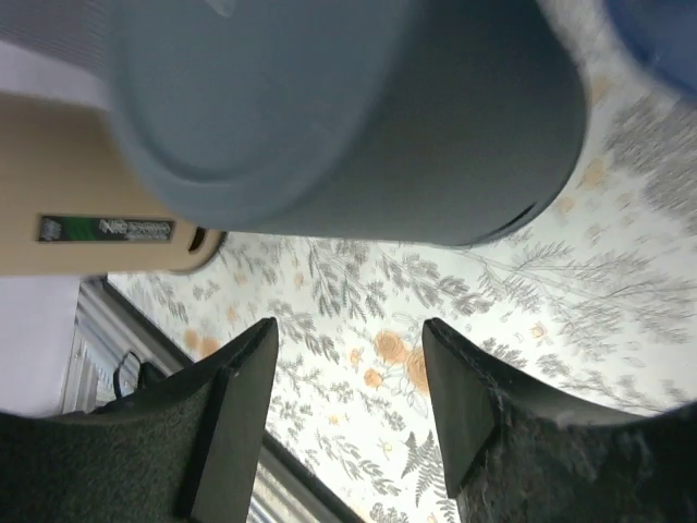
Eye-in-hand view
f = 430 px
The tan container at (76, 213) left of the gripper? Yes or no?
yes

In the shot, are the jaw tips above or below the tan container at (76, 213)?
below

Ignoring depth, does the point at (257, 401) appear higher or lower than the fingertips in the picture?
lower

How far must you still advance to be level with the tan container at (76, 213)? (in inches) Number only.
7.4

